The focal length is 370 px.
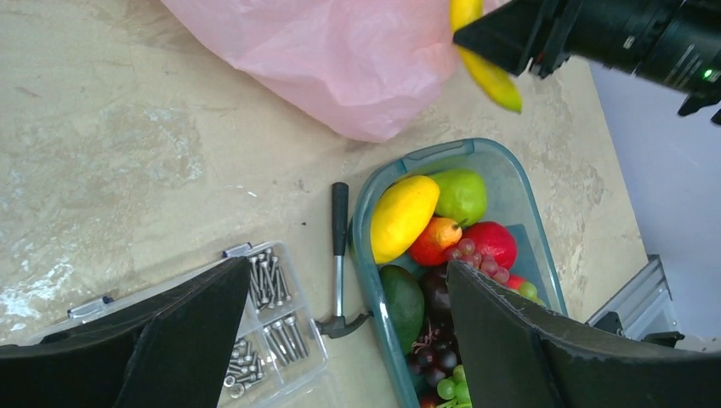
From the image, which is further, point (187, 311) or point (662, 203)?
point (662, 203)

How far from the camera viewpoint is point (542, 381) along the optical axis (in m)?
0.071

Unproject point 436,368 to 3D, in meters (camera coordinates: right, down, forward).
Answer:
(0.074, 0.169, 0.382)

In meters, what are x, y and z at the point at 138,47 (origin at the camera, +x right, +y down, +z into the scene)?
(-0.211, -0.148, 0.334)

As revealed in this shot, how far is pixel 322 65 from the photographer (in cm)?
33.1

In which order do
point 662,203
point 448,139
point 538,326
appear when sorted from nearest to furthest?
point 538,326 → point 448,139 → point 662,203

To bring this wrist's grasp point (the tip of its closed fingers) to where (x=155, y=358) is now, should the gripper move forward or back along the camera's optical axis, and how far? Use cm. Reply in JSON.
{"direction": "back", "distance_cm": 6.8}

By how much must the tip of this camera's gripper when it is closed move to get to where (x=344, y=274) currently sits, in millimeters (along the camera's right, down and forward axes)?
(-16, 51, 257)

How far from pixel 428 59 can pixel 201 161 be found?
0.245m

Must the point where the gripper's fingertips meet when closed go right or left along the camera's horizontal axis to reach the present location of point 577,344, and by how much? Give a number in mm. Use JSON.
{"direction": "right", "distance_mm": 48}

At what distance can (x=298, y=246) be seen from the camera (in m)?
0.386

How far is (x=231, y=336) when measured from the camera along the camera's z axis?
0.127 m

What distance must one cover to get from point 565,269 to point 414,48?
1.475 feet

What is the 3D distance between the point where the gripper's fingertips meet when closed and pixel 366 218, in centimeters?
18.8

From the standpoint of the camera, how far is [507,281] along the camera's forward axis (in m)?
0.424

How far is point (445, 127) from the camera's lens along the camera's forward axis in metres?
0.503

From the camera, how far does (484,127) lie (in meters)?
0.539

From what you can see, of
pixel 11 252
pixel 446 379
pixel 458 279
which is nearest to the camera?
pixel 458 279

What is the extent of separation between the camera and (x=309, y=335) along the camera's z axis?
14.75 inches

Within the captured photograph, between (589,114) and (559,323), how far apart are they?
2.380 ft

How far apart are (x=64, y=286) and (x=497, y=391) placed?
340 millimetres

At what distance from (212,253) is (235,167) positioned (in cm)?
8.7

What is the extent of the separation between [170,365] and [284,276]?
0.281 metres

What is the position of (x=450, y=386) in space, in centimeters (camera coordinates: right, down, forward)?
(8.4, 17.9, 36.2)

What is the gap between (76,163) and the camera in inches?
11.93

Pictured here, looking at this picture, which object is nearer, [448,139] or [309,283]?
[309,283]

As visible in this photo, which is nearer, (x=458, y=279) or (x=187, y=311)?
(x=187, y=311)
